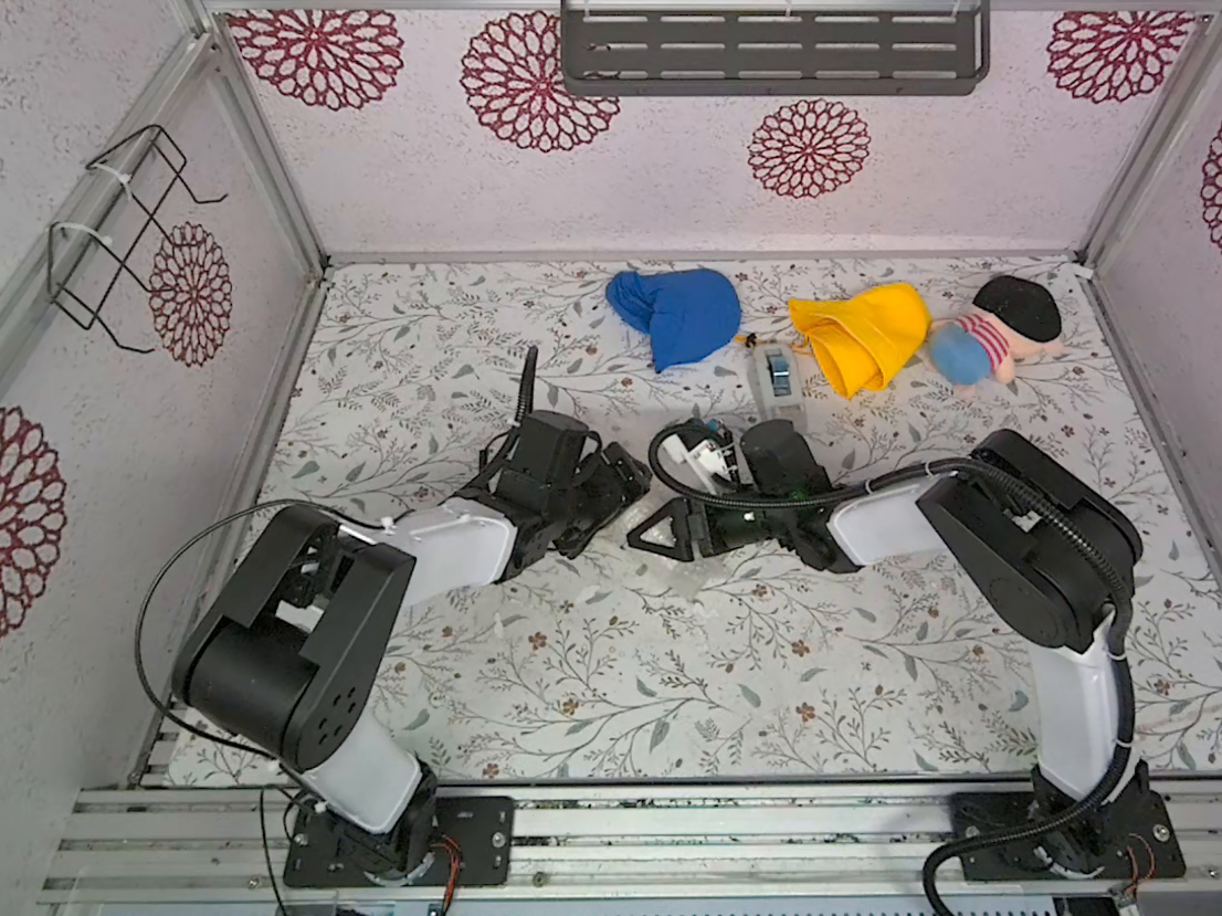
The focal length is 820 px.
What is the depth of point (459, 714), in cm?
82.9
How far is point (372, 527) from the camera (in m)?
0.54
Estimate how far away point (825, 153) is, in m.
1.16
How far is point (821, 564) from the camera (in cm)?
76.6
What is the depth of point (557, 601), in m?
0.91
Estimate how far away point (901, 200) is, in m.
1.22
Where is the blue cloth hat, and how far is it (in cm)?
(685, 315), 112.2 cm
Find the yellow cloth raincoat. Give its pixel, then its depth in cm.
(861, 338), 104.5 cm
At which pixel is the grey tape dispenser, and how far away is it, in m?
(779, 366), 1.050 m
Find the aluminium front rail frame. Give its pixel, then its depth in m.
(580, 841), 0.772 m
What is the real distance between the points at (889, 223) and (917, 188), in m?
0.08
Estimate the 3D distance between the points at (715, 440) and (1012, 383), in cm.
44.7
